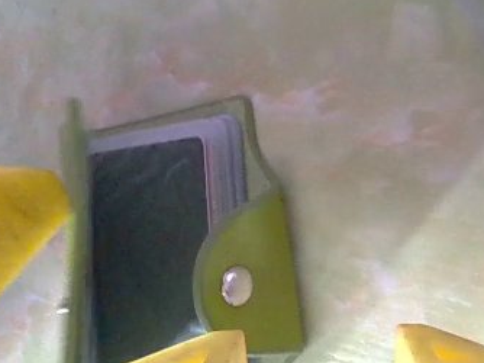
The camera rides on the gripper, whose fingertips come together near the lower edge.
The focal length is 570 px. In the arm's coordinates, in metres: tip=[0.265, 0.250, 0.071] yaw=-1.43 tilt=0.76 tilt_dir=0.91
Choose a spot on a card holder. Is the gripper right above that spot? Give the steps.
Card holder: at (255, 294)
Spot straight below the gripper: (448, 293)
Error right in the picture ≈ -0.046 m
Error up in the picture ≈ -0.001 m
Picture right, in the arm's axes = (cos(yaw), sin(yaw)) = (cos(-1.43), sin(-1.43)) = (0.140, -0.990)
Picture up, in the arm's axes = (-sin(yaw), cos(yaw)) = (0.990, 0.140)
Move = error right × picture right + error up × picture up = -0.046 × (0.140, -0.990) + (-0.001) × (0.990, 0.140) = (-0.007, 0.045) m
New position = tip + move = (0.265, 0.250) + (-0.007, 0.045) = (0.258, 0.295) m
Length of the move = √((-0.007)² + 0.045²) = 0.046 m
Lined up (within 0.02 m)? 0.046 ≥ 0.02, so no
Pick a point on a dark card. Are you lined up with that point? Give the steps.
Dark card: at (144, 228)
Spot straight below the gripper: (448, 293)
Error right in the picture ≈ -0.106 m
Error up in the picture ≈ 0.014 m
Picture right, in the arm's axes = (cos(yaw), sin(yaw)) = (cos(-1.43), sin(-1.43)) = (0.140, -0.990)
Picture up, in the arm's axes = (-sin(yaw), cos(yaw)) = (0.990, 0.140)
Move = error right × picture right + error up × picture up = -0.106 × (0.140, -0.990) + 0.014 × (0.990, 0.140) = (-0.001, 0.107) m
New position = tip + move = (0.265, 0.250) + (-0.001, 0.107) = (0.264, 0.357) m
Length of the move = √((-0.001)² + 0.107²) = 0.107 m
Lined up (within 0.02 m)? 0.107 ≥ 0.02, so no
